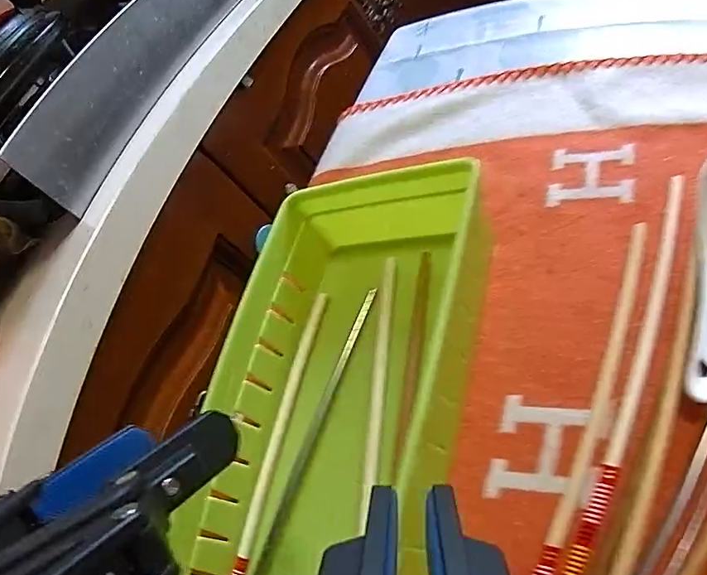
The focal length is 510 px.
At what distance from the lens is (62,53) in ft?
1.50

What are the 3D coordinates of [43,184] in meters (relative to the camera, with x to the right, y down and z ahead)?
(-0.234, -0.086, 0.325)

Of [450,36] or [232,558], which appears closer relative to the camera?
[232,558]

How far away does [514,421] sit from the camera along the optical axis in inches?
7.71

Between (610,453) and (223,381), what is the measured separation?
0.584 feet

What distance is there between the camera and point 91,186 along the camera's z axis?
1.190 feet

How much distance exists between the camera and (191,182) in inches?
16.07

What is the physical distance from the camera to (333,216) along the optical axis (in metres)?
0.29

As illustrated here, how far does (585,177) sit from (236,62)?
0.33 meters

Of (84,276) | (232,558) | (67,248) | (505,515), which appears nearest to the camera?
(505,515)

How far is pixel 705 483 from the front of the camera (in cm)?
13.9

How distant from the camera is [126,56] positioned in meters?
0.39

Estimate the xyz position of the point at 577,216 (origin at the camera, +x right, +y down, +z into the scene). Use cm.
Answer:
(11.0, -3.8, 23.5)

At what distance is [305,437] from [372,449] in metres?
0.04

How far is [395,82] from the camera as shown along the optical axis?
404mm

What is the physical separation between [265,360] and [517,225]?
0.15 m

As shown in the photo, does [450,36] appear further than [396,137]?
Yes

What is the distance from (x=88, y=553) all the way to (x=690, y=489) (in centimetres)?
18.6

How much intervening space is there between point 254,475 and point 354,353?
0.268 feet

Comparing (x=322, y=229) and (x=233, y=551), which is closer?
(x=233, y=551)

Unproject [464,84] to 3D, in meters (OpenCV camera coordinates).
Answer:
(0.076, -0.151, 0.344)

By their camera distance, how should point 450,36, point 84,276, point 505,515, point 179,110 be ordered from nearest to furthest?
point 505,515
point 84,276
point 179,110
point 450,36

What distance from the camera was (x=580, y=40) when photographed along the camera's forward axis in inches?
12.54
